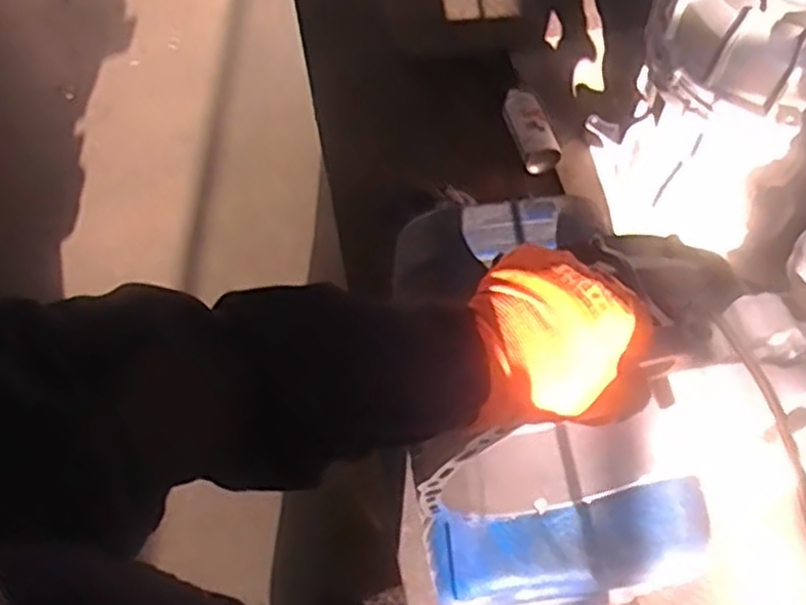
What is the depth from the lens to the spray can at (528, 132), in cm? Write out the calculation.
Edges: (513, 88), (548, 171)
True span parallel to the image plane ≈ 15.2 cm
Span in the image = √((548 − 513)² + (171 − 88)²) = 90 px
Focal length ≈ 760 px
Depth = focal length × true span / span in the image = 760 × 15.2 / 90 = 128.4 cm
